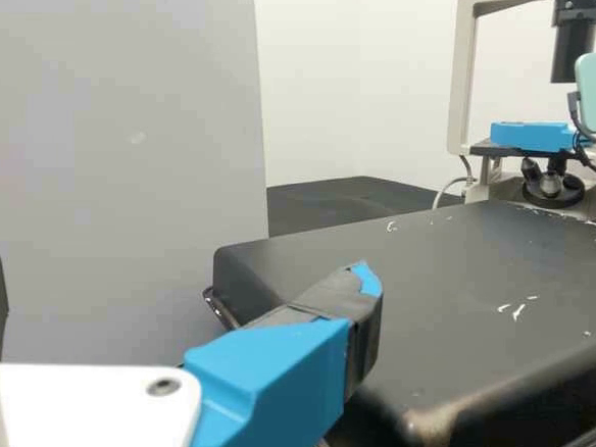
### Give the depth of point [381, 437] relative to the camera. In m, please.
I'd estimate 0.192 m.

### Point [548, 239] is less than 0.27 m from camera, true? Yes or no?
No.

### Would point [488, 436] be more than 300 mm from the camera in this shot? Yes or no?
No.

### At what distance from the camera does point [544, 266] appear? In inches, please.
The depth is 13.3 in.

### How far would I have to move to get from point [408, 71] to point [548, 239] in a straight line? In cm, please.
Approximately 88.1 cm.

